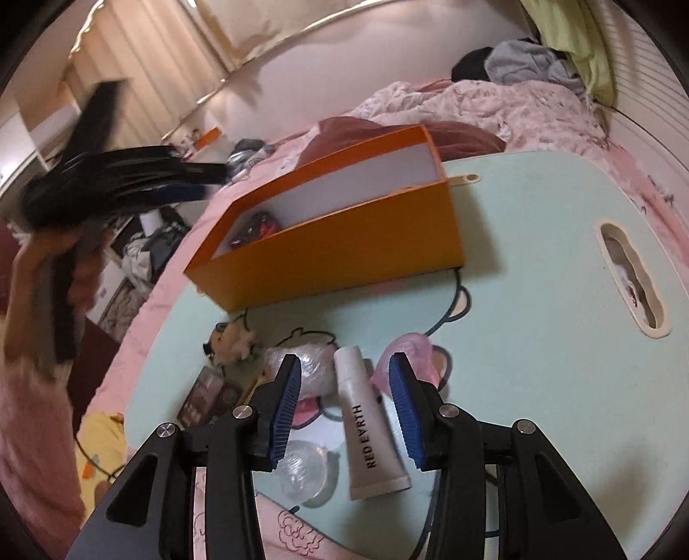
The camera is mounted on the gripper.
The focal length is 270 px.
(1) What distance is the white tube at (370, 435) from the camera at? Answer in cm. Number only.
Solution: 11.4
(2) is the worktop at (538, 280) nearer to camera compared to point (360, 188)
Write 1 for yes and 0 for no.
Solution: 1
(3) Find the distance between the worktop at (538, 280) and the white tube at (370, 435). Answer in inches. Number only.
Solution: 5.4
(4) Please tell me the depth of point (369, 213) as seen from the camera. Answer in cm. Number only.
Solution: 14.8
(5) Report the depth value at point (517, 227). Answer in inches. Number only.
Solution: 6.7
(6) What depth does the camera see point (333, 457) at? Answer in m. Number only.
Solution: 0.127
